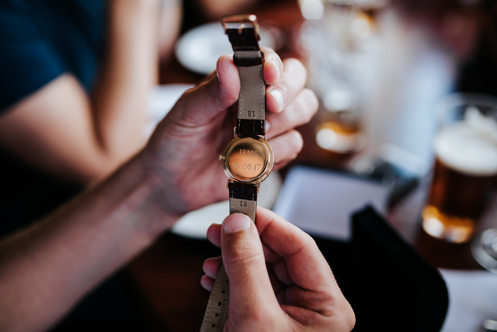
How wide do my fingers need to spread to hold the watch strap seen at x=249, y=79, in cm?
1.6 centimetres
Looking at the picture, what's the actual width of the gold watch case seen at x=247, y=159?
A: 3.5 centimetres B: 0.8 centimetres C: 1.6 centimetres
A
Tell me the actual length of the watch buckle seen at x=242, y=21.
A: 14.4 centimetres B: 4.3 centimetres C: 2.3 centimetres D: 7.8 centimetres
C
